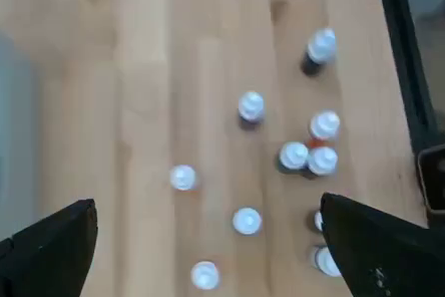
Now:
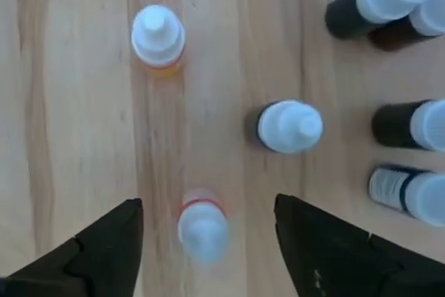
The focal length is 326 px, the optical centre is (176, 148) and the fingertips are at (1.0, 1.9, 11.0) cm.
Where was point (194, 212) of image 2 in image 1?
[200, 268]
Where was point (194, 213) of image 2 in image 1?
[200, 269]
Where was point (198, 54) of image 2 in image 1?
[207, 182]
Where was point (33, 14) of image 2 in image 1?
[123, 164]
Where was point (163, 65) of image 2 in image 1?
[185, 190]
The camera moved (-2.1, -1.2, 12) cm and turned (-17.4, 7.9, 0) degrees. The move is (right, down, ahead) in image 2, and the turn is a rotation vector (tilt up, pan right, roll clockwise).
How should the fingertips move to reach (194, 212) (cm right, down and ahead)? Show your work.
Same point in image 1: (200, 268)
Lens distortion: too large to triangulate
Depth by eye ≈ 10.8 cm
Right of the camera = (x − centre x) × depth ÷ focal length = (194 − 176) × 10.8 ÷ 326 = 0.6 cm
Down from the camera = (y − centre y) × depth ÷ focal length = (212 − 148) × 10.8 ÷ 326 = 2.1 cm
Offset = (right, down, depth) − fingertips = (0.6, 2.1, 10.8) − (1.0, 1.9, 11.0) = (-0.4, 0.2, -0.2) cm
Between the fingers? yes
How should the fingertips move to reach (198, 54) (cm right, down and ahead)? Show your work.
Same point in image 1: (207, 182)
Lens distortion: small, but the shift is too small to rely on once the turn is undone
Depth by eye ≈ 13.3 cm
Right of the camera = (x − centre x) × depth ÷ focal length = (198 − 176) × 13.3 ÷ 326 = 0.9 cm
Down from the camera = (y − centre y) × depth ÷ focal length = (54 − 148) × 13.3 ÷ 326 = -3.8 cm
Offset = (right, down, depth) − fingertips = (0.9, -3.8, 13.3) − (1.0, 1.9, 11.0) = (-0.1, -5.7, 2.3) cm
Between the fingers? no
